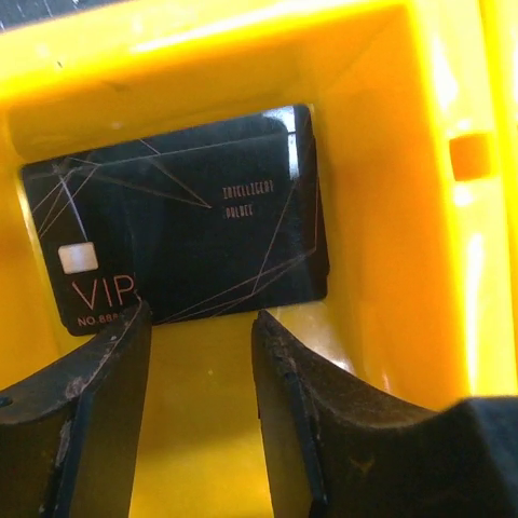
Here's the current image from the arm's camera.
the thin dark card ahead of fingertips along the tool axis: 0.023 m.
